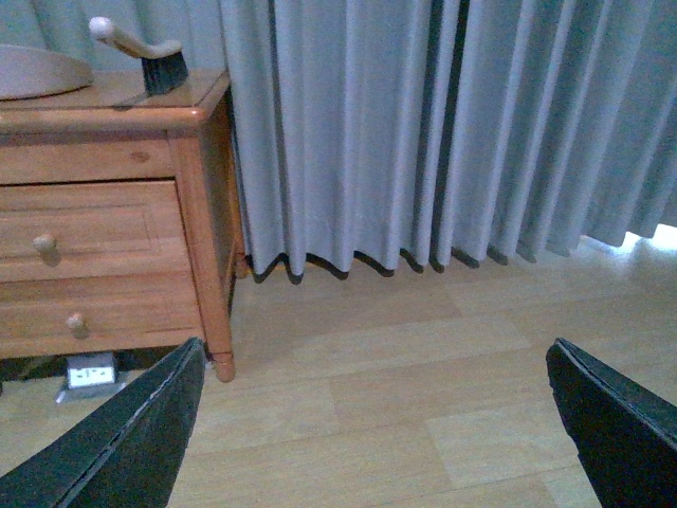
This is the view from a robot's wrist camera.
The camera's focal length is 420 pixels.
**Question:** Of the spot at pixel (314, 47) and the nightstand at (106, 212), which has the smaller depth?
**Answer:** It looks like the nightstand at (106, 212) is nearer.

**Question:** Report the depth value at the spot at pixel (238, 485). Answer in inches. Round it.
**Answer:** Roughly 25 in from the viewpoint.

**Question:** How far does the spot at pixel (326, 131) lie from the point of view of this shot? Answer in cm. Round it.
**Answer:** It's roughly 89 cm from the lens.

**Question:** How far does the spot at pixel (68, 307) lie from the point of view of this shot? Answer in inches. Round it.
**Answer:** Maybe 26 in.

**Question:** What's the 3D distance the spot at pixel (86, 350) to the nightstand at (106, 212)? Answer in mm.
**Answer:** approx 260 mm

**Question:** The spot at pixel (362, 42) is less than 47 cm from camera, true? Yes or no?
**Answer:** no

